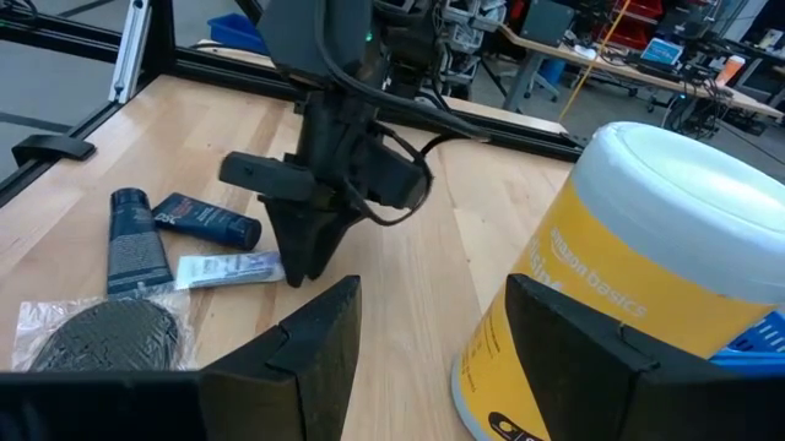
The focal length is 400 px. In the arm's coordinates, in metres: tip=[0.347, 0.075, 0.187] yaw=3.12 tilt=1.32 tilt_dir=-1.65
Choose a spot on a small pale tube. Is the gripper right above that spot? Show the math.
Small pale tube: pixel (227, 266)
Where the gripper would land: below the image
Offset right in the image ≈ -0.115 m
Offset up in the image ≈ 0.167 m
Image right, in the arm's axes = (cos(yaw), sin(yaw)) = (cos(3.12), sin(3.12)) = (-1.000, 0.022)
Image up, in the arm's axes = (-sin(yaw), cos(yaw)) = (-0.022, -1.000)
Move = offset right * image right + offset up * image up = -0.115 * (-1.000, 0.022) + 0.167 * (-0.022, -1.000) = (0.111, -0.170) m
Goal = tip + move = (0.347, 0.075) + (0.111, -0.170) = (0.458, -0.095) m
Distance to move = sqrt(0.111^2 + (-0.170)^2) = 0.203 m
Lined up (within 0.02 m)? 0.203 >= 0.02, so no
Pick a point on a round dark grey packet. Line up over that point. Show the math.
Round dark grey packet: pixel (106, 331)
Where the gripper would land: below the image
Offset right in the image ≈ -0.169 m
Offset up in the image ≈ 0.092 m
Image right, in the arm's axes = (cos(yaw), sin(yaw)) = (cos(3.12), sin(3.12)) = (-1.000, 0.022)
Image up, in the arm's axes = (-sin(yaw), cos(yaw)) = (-0.022, -1.000)
Move = offset right * image right + offset up * image up = -0.169 * (-1.000, 0.022) + 0.092 * (-0.022, -1.000) = (0.167, -0.096) m
Goal = tip + move = (0.347, 0.075) + (0.167, -0.096) = (0.514, -0.021) m
Distance to move = sqrt(0.167^2 + (-0.096)^2) = 0.193 m
Lined up already (within 0.02 m)? 0.193 >= 0.02, so no
